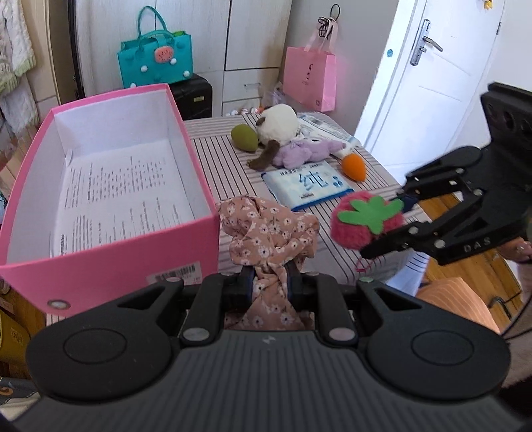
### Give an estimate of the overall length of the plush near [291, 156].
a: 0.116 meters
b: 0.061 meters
a

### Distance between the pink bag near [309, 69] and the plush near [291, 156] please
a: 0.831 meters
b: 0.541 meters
a

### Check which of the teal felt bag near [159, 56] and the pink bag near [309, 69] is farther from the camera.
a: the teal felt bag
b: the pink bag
b

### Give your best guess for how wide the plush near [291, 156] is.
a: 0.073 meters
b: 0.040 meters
b

